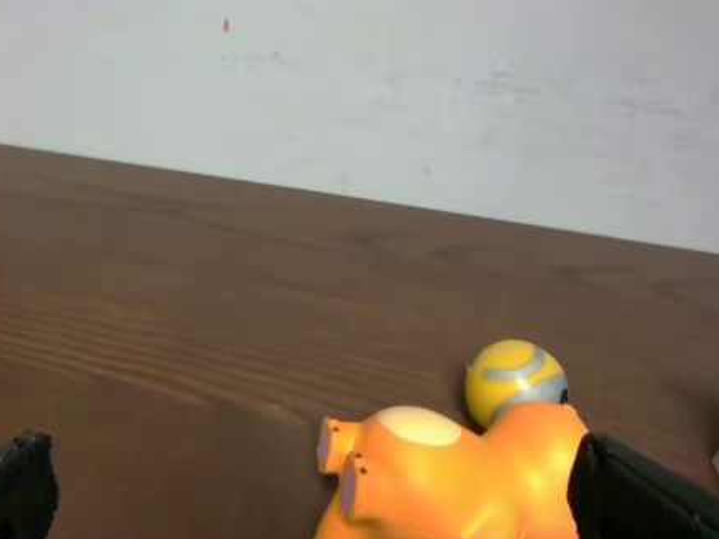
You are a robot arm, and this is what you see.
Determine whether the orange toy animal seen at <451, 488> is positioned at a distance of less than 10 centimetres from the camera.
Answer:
no
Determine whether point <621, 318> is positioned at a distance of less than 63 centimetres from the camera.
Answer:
yes
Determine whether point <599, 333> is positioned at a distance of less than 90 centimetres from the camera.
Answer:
yes
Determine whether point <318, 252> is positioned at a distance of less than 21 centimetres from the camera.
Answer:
no
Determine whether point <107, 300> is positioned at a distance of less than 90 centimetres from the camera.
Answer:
yes
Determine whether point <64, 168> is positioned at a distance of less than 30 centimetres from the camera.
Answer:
no
